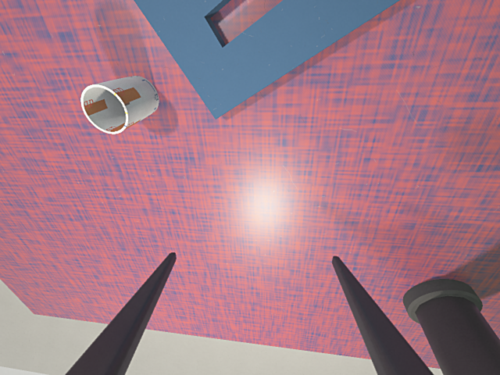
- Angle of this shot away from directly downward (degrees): 34 deg
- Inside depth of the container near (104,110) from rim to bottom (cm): 5.5 centimetres
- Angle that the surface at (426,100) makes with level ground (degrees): 0 deg
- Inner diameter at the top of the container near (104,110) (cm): 3.6 centimetres
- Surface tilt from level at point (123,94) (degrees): 90 deg
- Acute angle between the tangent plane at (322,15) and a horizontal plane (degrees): 0 deg
